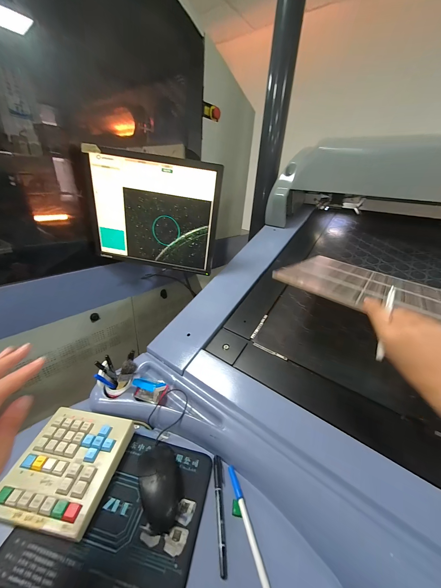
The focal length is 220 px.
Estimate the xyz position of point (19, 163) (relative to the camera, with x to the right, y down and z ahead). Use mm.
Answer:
(-1177, -765, 1299)

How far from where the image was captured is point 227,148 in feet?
3.486

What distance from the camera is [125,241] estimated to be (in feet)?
2.259

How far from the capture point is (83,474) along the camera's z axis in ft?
1.168

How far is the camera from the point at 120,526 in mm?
326

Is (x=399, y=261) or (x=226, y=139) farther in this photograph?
(x=226, y=139)

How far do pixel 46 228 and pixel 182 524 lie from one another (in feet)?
5.493

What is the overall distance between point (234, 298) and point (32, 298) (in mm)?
610

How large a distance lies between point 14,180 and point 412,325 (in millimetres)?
1837

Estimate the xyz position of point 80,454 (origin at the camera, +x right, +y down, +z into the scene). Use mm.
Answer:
(-241, 277, 382)

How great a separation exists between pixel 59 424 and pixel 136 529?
226 mm

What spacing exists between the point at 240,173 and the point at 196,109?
384 mm

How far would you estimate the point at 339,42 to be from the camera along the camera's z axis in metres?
1.354

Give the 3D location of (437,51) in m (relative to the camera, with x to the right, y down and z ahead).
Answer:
(1.120, -1.253, 1.143)

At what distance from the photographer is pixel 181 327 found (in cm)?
57.6

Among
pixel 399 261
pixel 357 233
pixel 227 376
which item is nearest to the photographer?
pixel 227 376

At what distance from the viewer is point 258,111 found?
1078 mm

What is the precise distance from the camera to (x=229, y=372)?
0.492m

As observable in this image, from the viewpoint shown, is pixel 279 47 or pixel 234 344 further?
pixel 279 47

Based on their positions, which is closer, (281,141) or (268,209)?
(268,209)

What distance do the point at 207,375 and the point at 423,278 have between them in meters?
0.594

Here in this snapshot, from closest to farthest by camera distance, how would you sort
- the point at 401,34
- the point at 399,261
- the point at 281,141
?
the point at 399,261 < the point at 281,141 < the point at 401,34

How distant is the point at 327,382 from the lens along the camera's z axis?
0.445 metres
